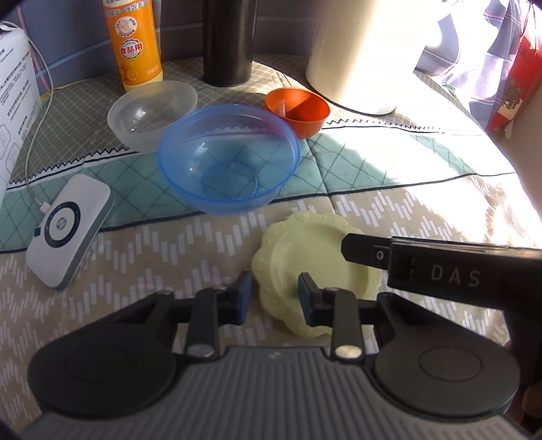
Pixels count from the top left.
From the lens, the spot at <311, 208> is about 21.1 cm away.
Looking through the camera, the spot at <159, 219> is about 18.7 cm away.
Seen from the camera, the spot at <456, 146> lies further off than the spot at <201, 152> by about 9.2 cm.
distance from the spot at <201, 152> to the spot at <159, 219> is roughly 6.9 cm
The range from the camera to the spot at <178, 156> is 18.3 cm.
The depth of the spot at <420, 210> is 22.9 cm.
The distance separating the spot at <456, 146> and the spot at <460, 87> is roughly 34.5 cm.
